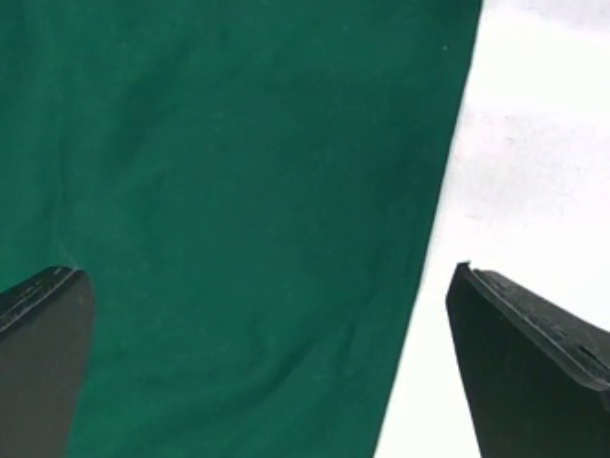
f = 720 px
Give me the depth of the spot at pixel (437, 418). approximately 38.4 cm
How much more depth does the spot at pixel (276, 353) have than the spot at pixel (477, 101)? approximately 5.4 cm
How far is the spot at pixel (554, 31) from me, looking through this camera? approximately 30.6 cm
i need the depth for the spot at pixel (198, 320) approximately 37.1 cm
